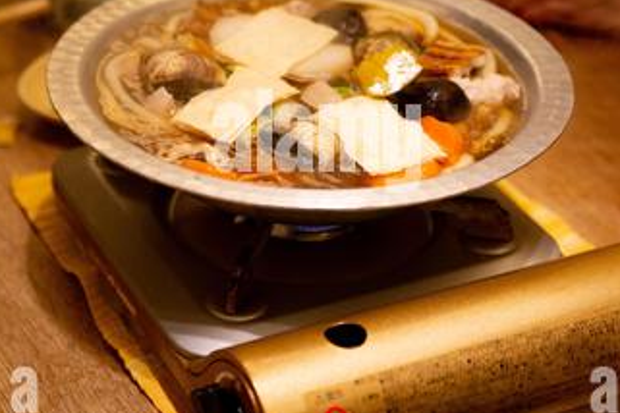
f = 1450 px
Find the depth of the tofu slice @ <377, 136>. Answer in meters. 0.791 m
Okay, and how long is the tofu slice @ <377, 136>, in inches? 2.8 in
